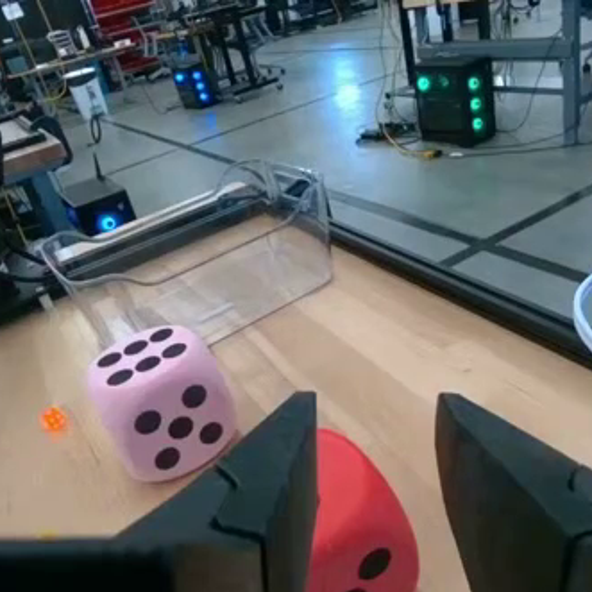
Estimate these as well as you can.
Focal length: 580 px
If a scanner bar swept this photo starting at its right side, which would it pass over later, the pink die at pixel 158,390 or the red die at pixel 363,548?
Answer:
the pink die
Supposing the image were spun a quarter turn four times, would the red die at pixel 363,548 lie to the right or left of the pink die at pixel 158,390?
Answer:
right
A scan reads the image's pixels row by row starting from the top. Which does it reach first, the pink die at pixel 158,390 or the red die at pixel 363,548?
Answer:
the pink die
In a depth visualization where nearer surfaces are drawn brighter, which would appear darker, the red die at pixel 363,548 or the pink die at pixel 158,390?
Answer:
the pink die
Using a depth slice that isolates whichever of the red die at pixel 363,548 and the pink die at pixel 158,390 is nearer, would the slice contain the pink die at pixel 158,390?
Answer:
no
